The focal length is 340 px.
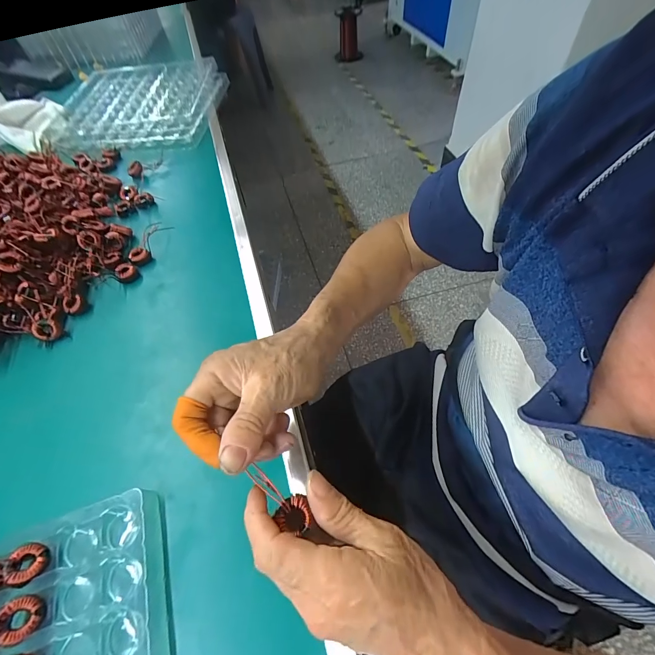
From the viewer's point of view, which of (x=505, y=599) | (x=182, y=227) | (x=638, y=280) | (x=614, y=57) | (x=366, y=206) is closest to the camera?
(x=638, y=280)

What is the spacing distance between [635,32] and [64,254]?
22.70 inches

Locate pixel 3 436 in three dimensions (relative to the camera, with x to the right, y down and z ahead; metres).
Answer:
(-0.320, 0.108, 0.339)

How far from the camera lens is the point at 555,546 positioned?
0.274 meters

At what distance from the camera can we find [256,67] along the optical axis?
5.225 feet

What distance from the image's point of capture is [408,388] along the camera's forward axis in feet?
1.393

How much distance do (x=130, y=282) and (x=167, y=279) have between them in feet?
0.155

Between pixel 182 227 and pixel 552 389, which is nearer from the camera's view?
pixel 552 389

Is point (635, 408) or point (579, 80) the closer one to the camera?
point (635, 408)

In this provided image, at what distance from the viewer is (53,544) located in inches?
10.75

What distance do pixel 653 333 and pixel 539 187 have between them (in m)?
0.113

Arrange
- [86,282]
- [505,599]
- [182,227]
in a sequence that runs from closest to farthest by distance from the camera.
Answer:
[505,599], [86,282], [182,227]

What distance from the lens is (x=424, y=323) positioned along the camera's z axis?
122.6 cm

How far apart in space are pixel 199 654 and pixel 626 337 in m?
0.333

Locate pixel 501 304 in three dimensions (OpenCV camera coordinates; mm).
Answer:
(131, -18, 259)

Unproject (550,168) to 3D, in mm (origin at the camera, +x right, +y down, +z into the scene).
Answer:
(141, -100, 216)

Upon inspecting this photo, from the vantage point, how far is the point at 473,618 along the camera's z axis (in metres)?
0.192

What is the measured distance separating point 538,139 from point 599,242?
0.316 ft

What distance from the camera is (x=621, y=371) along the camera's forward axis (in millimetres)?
180

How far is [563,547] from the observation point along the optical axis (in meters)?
0.274

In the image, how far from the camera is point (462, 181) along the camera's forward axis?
0.937 feet

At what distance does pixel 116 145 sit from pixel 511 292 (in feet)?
2.326

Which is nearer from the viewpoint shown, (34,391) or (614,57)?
(614,57)
